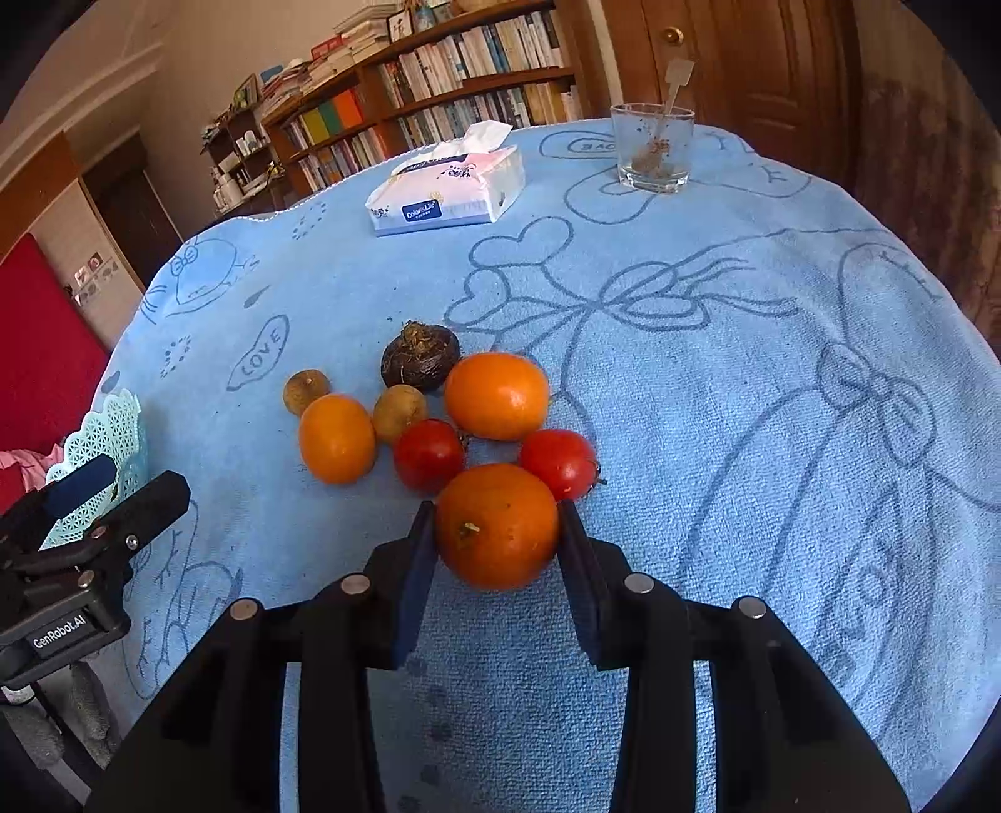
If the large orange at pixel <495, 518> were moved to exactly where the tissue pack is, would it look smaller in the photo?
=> Yes.
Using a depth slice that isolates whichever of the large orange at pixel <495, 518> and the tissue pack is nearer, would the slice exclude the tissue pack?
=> Yes.
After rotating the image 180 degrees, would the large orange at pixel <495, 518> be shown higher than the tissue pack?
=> Yes.
